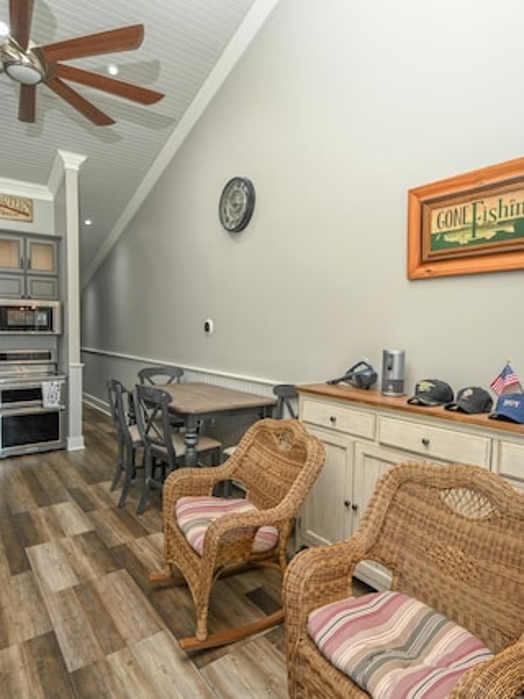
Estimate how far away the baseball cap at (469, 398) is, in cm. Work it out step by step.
Edge pixels: (446, 406), (492, 406)
Physical size ~ 21.2 cm
Size in the image = 492 - 446 = 46 px
Focal length ~ 420 px
Depth = focal length * physical size / size in the image = 420 * 21.2 / 46 = 193.6 cm
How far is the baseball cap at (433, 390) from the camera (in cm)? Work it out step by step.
Edge pixels: (408, 399), (453, 398)
Physical size ~ 22.5 cm
Size in the image = sqrt((453 - 408)**2 + (399 - 398)**2) = 45 px
Depth = focal length * physical size / size in the image = 420 * 22.5 / 45 = 210.0 cm
